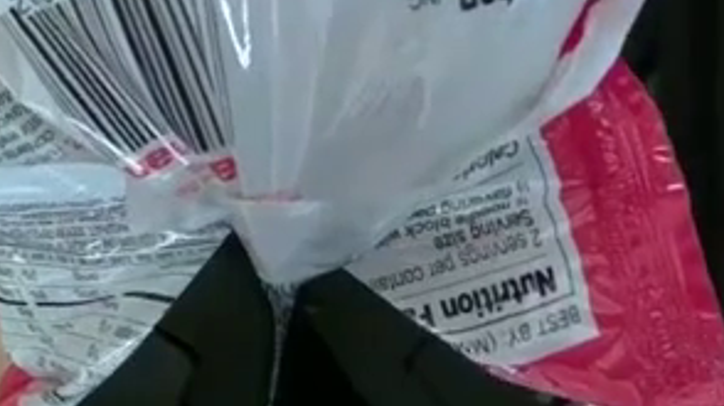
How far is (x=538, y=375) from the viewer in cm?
11.5

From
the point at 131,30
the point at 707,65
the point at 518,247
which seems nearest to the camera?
the point at 131,30

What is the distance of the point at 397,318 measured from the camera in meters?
0.081

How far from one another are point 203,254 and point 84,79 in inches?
1.01

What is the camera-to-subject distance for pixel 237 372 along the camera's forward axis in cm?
6.7

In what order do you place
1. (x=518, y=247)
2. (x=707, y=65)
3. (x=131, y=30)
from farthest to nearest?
(x=707, y=65)
(x=518, y=247)
(x=131, y=30)

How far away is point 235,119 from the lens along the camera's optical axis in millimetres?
88

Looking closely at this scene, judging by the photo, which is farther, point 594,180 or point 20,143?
point 594,180

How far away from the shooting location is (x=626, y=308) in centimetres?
11.6

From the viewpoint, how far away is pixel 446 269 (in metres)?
0.109

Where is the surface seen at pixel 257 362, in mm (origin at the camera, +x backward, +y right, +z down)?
(-70, -9, 14)

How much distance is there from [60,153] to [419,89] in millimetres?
43

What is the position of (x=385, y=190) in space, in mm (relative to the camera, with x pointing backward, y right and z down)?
(-92, 2, -1)

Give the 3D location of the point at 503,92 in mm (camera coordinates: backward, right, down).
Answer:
(-95, 15, -13)

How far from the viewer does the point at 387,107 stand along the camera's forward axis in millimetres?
90

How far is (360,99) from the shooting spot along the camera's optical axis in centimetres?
8.9

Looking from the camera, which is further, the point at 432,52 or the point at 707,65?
the point at 707,65

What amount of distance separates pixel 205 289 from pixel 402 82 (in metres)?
0.031

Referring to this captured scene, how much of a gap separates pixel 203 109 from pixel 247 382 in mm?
34

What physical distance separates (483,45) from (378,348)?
37mm

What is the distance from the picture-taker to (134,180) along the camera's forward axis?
0.093 meters

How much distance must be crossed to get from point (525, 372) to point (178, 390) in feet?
0.205

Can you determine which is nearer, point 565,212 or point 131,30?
point 131,30
